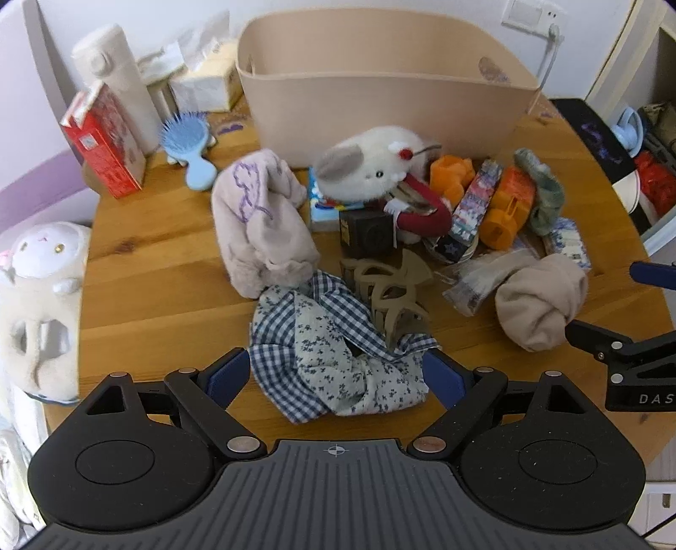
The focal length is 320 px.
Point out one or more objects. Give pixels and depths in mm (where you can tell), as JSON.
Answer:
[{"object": "pale plush sheep", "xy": [38, 296]}, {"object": "white flask", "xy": [116, 85]}, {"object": "red carton", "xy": [104, 140]}, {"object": "round wooden bench", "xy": [140, 262], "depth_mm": 270}, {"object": "tissue pack", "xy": [203, 81], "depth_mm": 321}, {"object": "blue hairbrush", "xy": [190, 144], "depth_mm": 312}]

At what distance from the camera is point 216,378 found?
98mm

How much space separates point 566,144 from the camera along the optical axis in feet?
1.287

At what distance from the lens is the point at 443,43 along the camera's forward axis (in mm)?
326

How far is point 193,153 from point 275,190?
16.6 centimetres

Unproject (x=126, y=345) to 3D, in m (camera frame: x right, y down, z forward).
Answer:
(-0.192, 0.058, 0.239)

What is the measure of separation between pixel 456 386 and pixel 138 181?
372 mm

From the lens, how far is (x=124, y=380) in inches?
3.12

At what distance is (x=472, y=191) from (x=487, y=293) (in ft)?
0.322

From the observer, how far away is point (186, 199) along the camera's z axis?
304 millimetres

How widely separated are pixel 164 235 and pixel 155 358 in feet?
0.407

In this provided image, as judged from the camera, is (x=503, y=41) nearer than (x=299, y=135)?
No

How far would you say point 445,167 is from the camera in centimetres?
27.7

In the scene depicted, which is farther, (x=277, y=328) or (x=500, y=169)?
(x=500, y=169)

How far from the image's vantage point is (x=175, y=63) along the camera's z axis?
0.293 metres

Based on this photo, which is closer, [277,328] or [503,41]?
[277,328]

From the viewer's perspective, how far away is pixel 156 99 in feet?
1.002

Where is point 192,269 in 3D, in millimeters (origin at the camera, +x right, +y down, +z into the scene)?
(-134, -11, 272)
